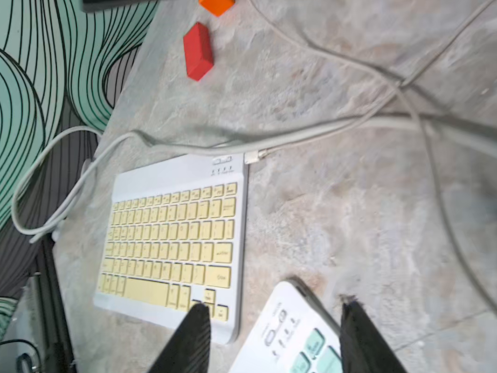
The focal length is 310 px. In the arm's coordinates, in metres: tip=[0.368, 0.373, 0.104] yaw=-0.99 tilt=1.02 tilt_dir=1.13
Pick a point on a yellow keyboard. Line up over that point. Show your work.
Yellow keyboard: at (172, 237)
Where the gripper would land: (392, 297)
Gap right in the picture ≈ -0.201 m
Gap up in the picture ≈ 0.035 m
Picture right, in the arm's axes = (cos(yaw), sin(yaw)) = (cos(-0.99), sin(-0.99)) = (0.549, -0.836)
Picture up, in the arm's axes = (-sin(yaw), cos(yaw)) = (0.836, 0.549)
Move = gap right × picture right + gap up × picture up = -0.201 × (0.549, -0.836) + 0.035 × (0.836, 0.549) = (-0.081, 0.187) m
Goal = tip + move = (0.368, 0.373) + (-0.081, 0.187) = (0.287, 0.560) m
Distance to move = √((-0.081)² + 0.187²) = 0.204 m
Already lined up (within 0.02 m)? 0.204 ≥ 0.02, so no
